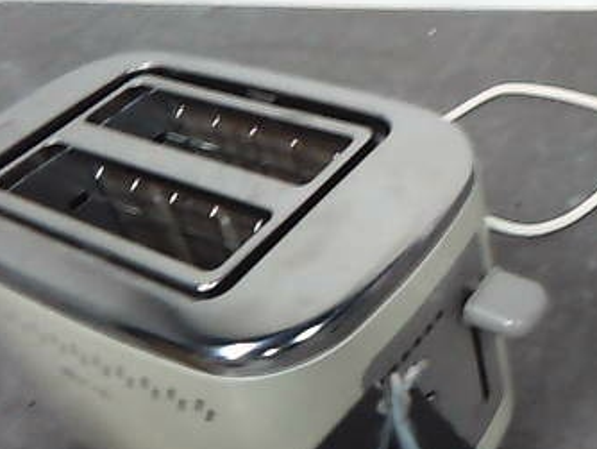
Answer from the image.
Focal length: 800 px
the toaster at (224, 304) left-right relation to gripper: Left.
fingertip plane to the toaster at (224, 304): 13 cm.
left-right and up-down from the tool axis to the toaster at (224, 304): Left by 6 cm / down by 5 cm.
